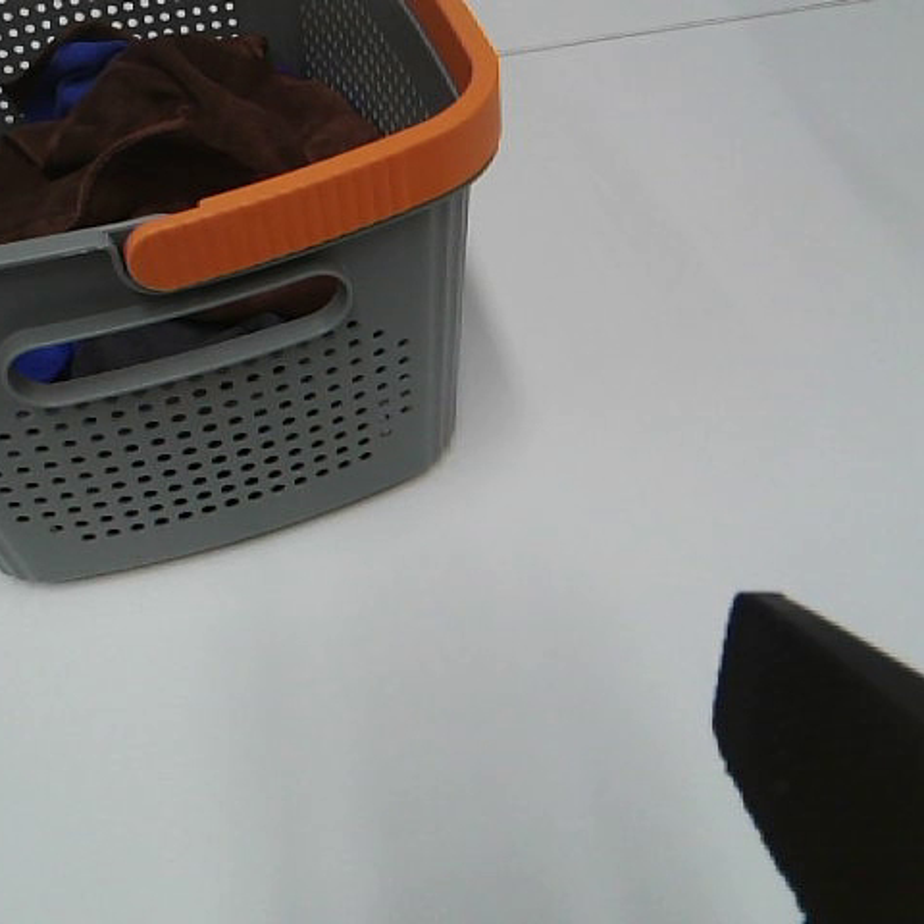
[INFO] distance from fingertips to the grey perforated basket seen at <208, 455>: 265 mm
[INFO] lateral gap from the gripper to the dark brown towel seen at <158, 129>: Left 80 mm
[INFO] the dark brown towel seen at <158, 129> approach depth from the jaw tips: 373 mm
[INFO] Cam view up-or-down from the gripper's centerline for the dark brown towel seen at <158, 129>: Up
